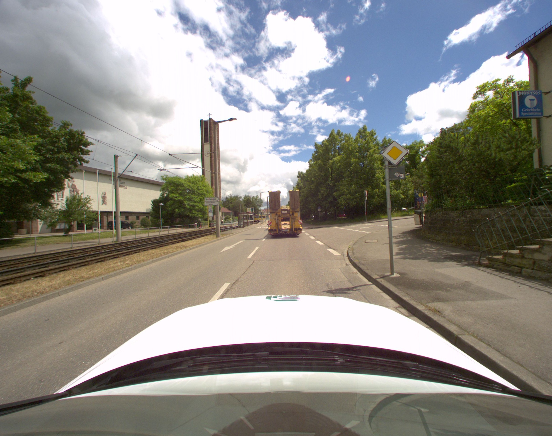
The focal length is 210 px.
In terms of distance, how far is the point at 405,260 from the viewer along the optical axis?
235 inches

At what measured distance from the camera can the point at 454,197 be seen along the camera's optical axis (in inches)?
312

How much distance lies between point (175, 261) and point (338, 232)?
1253cm

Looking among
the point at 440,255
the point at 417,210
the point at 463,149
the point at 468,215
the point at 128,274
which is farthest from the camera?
the point at 417,210

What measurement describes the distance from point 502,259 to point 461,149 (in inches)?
144

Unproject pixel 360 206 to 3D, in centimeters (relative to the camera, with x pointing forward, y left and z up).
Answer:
(3068, -1200, 151)

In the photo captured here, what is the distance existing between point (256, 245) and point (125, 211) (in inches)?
2487

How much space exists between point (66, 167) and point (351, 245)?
74.8 feet

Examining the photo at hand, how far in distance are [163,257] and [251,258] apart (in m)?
3.42

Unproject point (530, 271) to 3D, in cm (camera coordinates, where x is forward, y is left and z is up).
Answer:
(416, -505, -110)

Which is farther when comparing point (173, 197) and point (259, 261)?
point (173, 197)

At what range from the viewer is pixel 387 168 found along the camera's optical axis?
89.1ft

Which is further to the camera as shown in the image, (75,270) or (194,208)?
(194,208)

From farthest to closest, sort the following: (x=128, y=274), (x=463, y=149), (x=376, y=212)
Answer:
1. (x=376, y=212)
2. (x=463, y=149)
3. (x=128, y=274)

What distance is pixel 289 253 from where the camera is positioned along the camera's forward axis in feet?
27.8

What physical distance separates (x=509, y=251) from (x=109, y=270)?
10444mm

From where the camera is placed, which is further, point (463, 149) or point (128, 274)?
point (463, 149)

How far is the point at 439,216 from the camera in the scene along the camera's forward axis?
28.4 feet

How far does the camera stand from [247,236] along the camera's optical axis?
1748 cm

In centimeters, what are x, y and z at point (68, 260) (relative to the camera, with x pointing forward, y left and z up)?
(899, 922, -186)

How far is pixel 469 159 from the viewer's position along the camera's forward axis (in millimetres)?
6472

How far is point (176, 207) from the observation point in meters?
39.5

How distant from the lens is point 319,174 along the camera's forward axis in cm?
3298
